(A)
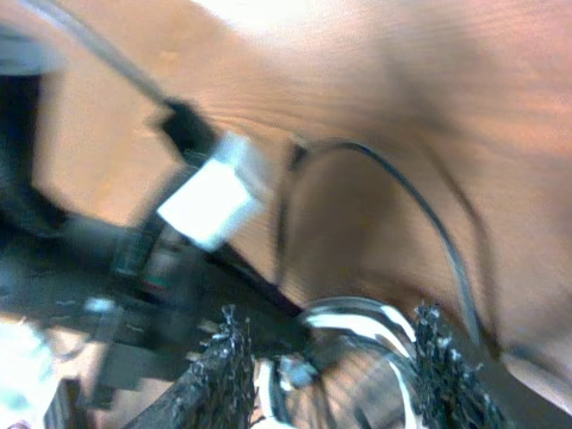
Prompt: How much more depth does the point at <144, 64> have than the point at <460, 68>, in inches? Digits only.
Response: 25.0

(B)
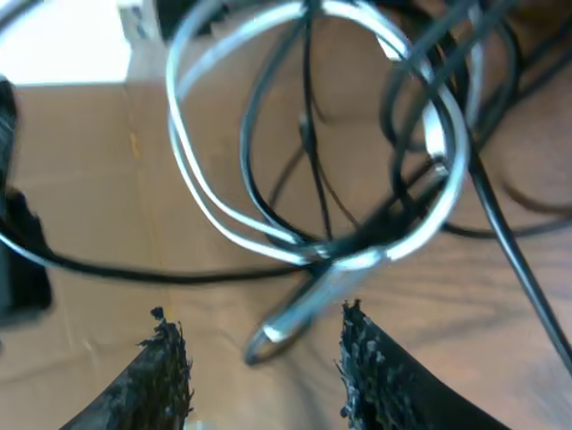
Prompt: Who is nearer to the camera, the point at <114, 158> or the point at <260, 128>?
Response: point at <260, 128>

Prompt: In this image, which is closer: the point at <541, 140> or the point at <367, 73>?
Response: point at <541, 140>

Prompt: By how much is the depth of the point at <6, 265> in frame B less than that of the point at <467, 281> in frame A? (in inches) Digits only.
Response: 2.7

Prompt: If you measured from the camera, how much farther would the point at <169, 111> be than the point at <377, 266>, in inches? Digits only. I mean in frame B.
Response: 13.7

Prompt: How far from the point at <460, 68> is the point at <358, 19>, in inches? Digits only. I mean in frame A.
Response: 6.0

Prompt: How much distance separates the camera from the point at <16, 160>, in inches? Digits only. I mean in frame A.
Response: 6.3

